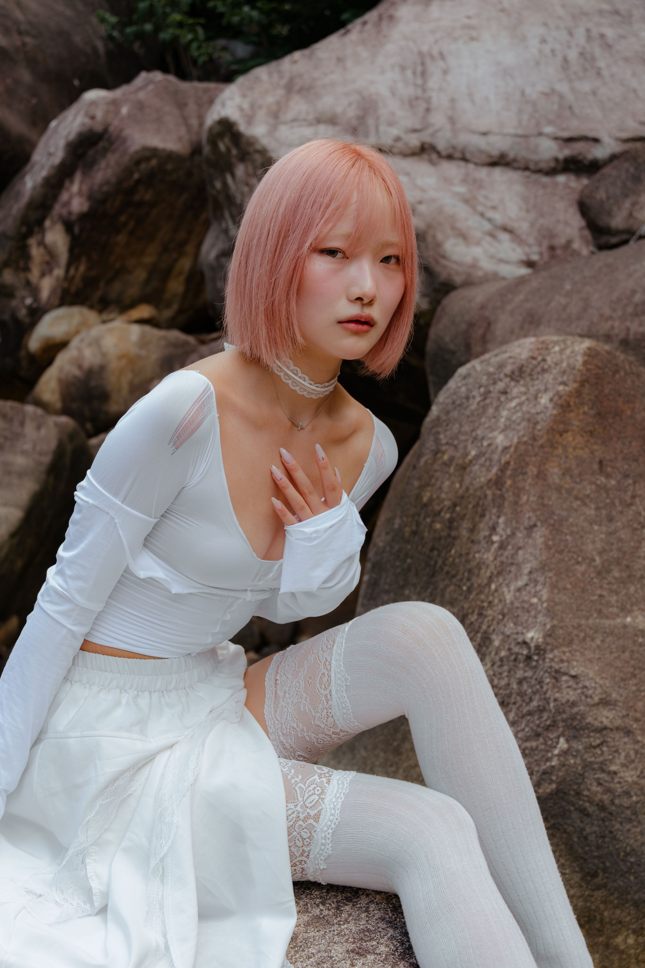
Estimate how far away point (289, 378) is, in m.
1.587
